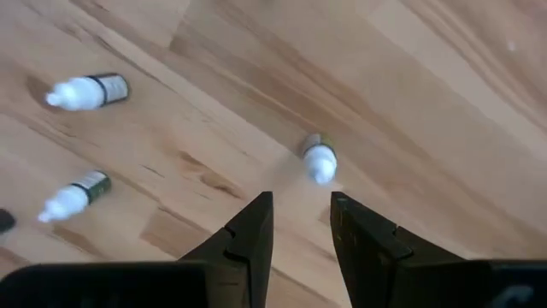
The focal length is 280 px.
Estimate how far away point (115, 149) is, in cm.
19.6
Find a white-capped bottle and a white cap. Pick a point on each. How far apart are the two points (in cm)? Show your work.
White-capped bottle: at (320, 156), depth ≈ 14.8 cm
White cap: at (69, 202), depth ≈ 17.5 cm
Gap across the image ≈ 15.7 cm
Depth gap = 17.5 - 14.8 = 2.7 cm
Total distance = √(gap across the image² + depth gap²) = √(15.7² + 2.7²) = 15.9 cm
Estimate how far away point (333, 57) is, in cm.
16.2
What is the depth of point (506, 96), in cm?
15.8
